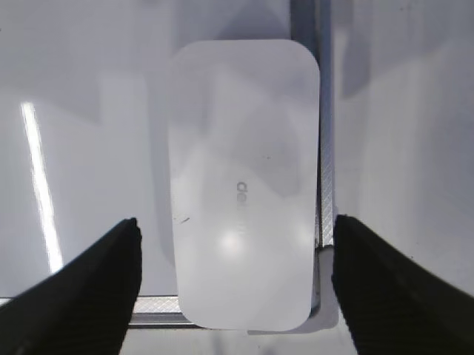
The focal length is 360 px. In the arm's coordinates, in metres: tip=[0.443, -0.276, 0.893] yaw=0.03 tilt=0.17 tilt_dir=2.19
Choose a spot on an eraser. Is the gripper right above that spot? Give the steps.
Eraser: at (242, 186)
Going straight down, the gripper lands at: (242, 192)
Error right in the picture ≈ 0.000 m
Error up in the picture ≈ 0.003 m
Picture right, in the arm's axes = (cos(yaw), sin(yaw)) = (cos(0.03), sin(0.03)) = (1.000, 0.030)
Picture up, in the arm's axes = (-sin(yaw), cos(yaw)) = (-0.030, 1.000)
Move = error right × picture right + error up × picture up = 0.000 × (1.000, 0.030) + 0.003 × (-0.030, 1.000) = (0.000, 0.003) m
Target = tip + move = (0.443, -0.276) + (0.000, 0.003) = (0.443, -0.273) m
Length of the move = √(0.000² + 0.003²) = 0.003 m
Lined up (within 0.02 m)? 0.003 < 0.02, so yes
